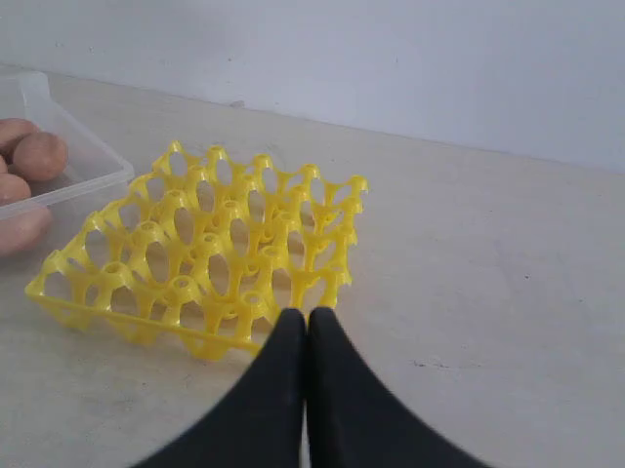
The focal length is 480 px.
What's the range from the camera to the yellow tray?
About 32.7 cm.

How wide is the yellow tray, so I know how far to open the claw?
Something like 21.1 cm.

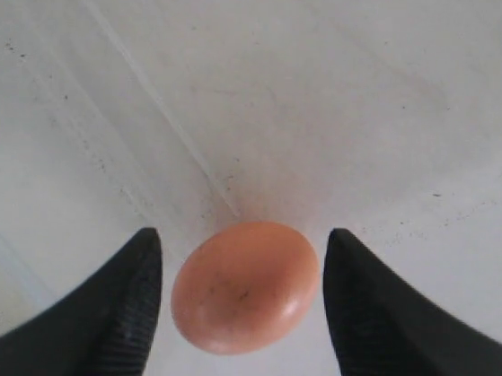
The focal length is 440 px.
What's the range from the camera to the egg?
About 14.0 cm.

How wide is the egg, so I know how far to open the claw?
Something like 5.3 cm.

